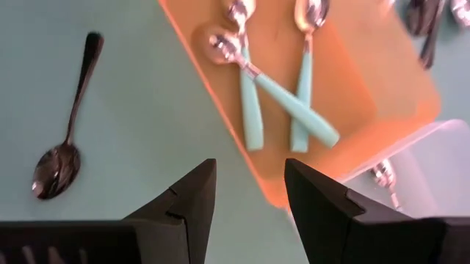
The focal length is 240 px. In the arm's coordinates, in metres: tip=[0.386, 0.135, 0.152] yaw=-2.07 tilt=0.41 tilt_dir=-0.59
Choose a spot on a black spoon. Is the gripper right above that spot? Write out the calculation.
Black spoon: pixel (70, 132)
Where the gripper would land: (239, 155)
Error right in the image ~ -0.176 m
Error up in the image ~ 0.025 m
Image right, in the arm's axes = (cos(yaw), sin(yaw)) = (cos(-2.07), sin(-2.07)) = (-0.479, -0.878)
Image up, in the arm's axes = (-sin(yaw), cos(yaw)) = (0.878, -0.479)
Move = error right * image right + error up * image up = -0.176 * (-0.479, -0.878) + 0.025 * (0.878, -0.479) = (0.106, 0.143) m
Goal = tip + move = (0.386, 0.135) + (0.106, 0.143) = (0.492, 0.278) m
Length of the move = sqrt(0.106**2 + 0.143**2) = 0.178 m
Lined up (within 0.02 m)? 0.178 >= 0.02, so no
